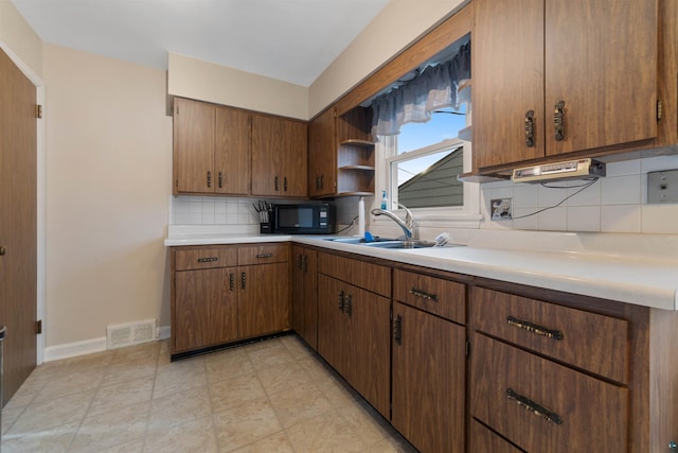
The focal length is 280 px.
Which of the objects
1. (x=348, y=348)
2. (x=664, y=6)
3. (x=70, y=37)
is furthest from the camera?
(x=70, y=37)

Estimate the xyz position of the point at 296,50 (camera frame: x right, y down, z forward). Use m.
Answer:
(-0.35, -1.42, 2.28)

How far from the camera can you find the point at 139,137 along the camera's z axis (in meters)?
2.45

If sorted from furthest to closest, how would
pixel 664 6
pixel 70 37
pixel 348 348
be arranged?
1. pixel 70 37
2. pixel 348 348
3. pixel 664 6

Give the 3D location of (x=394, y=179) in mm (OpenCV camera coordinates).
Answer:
(465, -390, 2367)

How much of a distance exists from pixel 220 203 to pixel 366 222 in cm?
142

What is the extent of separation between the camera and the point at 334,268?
1.78 meters

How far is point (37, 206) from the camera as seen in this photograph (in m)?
2.06

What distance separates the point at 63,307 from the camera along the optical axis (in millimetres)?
2211

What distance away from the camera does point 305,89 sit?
2.90 m

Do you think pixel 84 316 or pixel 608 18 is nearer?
pixel 608 18

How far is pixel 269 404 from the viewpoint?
1.62 metres

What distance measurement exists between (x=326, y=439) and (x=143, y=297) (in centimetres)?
204

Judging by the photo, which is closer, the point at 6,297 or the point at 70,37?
the point at 6,297

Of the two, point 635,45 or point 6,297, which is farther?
point 6,297

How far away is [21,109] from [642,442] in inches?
127

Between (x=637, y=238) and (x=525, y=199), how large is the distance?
0.43 metres

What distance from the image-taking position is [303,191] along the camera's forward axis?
9.43 feet

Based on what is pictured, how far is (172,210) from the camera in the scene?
2.57 metres

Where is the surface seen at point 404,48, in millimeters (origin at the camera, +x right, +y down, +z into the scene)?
(377, -1031, 1640)

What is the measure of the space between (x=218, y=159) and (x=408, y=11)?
181cm

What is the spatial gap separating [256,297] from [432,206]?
1570 mm

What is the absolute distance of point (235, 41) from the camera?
2.17 metres
